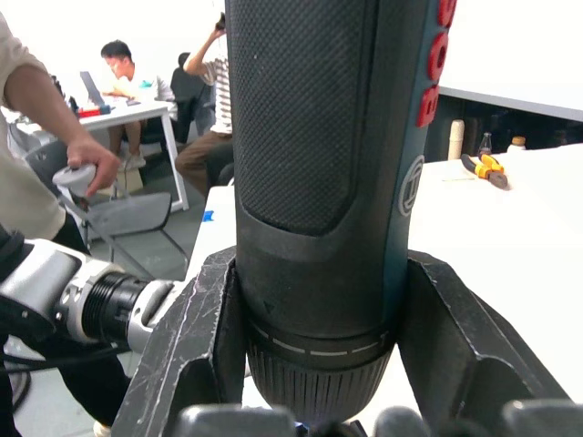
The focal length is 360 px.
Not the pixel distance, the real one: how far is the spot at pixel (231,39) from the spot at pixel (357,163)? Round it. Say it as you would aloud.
Three centimetres.
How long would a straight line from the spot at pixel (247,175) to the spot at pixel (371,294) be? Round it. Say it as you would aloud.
Three centimetres.
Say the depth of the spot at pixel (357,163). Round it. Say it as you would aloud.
Six centimetres.
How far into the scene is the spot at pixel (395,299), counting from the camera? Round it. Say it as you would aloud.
Eight centimetres.
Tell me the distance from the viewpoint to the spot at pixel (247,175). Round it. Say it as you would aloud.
Six centimetres.
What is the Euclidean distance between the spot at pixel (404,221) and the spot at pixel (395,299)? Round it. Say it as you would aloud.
Two centimetres.
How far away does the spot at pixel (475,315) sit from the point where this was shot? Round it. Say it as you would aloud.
Six centimetres.
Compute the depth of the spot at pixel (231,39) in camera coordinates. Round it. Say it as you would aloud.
Six centimetres.
